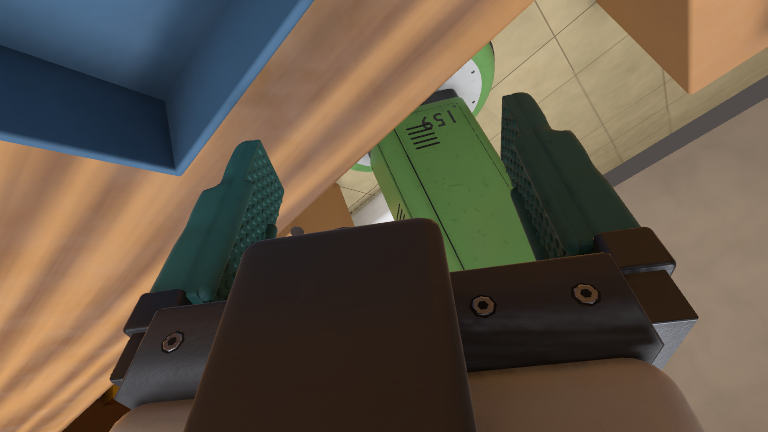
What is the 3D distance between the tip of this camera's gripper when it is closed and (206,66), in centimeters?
10.1

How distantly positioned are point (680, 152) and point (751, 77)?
84.9 cm

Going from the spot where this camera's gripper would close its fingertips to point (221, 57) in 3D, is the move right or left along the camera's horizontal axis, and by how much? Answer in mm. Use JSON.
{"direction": "left", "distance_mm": 75}

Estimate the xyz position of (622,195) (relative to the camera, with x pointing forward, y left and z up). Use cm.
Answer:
(349.4, -220.7, 19.0)

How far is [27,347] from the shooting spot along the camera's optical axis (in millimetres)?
409

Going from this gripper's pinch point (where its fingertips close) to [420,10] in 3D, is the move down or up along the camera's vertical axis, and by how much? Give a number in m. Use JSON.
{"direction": "up", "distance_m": 0.095}

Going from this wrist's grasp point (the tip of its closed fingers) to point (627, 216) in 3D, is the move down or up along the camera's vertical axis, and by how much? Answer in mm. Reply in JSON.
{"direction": "down", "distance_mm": 28}

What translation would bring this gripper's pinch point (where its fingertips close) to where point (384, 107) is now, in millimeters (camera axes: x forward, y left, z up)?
(133, -1, 55)

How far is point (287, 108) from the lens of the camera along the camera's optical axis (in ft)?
0.837

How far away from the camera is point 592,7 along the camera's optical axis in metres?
1.408

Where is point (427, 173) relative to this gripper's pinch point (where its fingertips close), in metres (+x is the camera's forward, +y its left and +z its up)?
(0.465, -0.072, 0.042)

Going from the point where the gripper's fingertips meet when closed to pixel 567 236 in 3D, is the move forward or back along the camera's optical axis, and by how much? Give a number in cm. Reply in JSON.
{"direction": "back", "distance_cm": 6.6}

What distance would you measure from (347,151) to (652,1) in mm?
1049

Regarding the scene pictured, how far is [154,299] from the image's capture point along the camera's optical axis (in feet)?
0.315

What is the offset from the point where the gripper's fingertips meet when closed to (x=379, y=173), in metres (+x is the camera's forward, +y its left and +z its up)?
(0.573, 0.008, 0.054)

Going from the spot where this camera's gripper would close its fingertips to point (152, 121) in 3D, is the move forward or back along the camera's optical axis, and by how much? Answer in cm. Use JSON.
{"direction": "forward", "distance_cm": 4.1}

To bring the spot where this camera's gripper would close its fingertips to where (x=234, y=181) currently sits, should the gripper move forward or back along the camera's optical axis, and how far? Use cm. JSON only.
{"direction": "back", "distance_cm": 2.4}

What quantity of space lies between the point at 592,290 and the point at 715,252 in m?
3.982

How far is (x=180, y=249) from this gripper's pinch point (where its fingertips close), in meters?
0.084

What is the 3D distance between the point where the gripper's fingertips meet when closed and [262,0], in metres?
0.080
